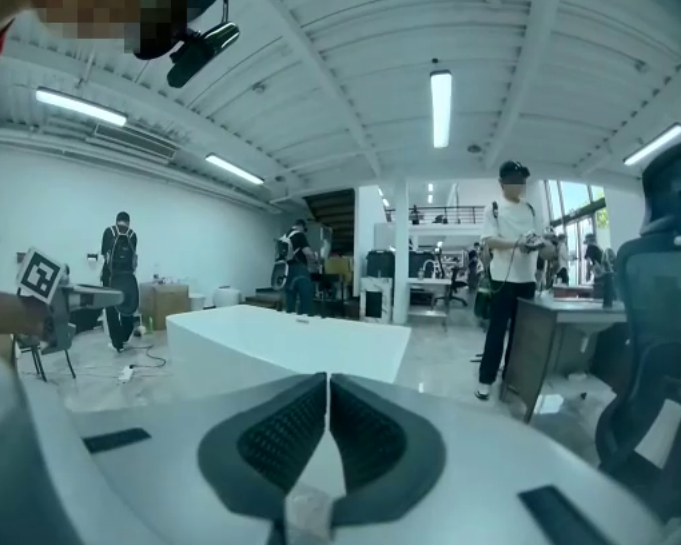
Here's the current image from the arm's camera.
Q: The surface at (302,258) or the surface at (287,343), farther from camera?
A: the surface at (302,258)
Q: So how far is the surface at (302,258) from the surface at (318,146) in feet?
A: 6.1 ft
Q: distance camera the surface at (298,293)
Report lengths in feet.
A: 10.6 ft
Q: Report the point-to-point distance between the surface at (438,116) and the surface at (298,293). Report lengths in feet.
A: 9.9 ft
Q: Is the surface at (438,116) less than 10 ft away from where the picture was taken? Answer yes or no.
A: yes
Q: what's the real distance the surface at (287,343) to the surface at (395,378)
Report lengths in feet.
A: 1.7 ft
